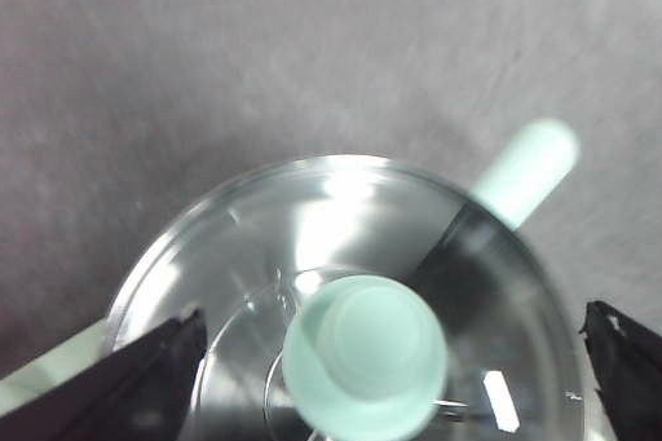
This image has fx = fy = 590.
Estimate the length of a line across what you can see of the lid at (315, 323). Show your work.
True size ≈ 15.3 cm
Edge pixels: (109, 323), (566, 323)
Apparent size = 566 - 109 = 457 px
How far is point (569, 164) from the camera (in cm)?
29.1
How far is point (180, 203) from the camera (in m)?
0.361
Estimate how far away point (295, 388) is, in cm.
16.9
